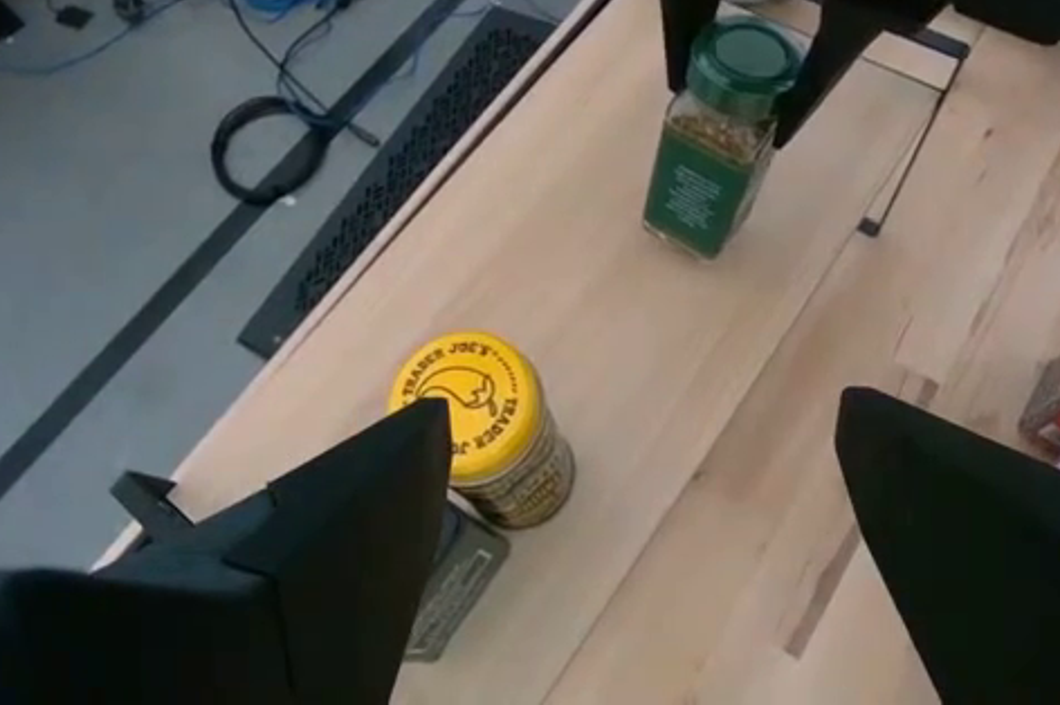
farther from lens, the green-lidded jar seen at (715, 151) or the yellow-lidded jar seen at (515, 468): The green-lidded jar
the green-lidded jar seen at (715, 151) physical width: 4 cm
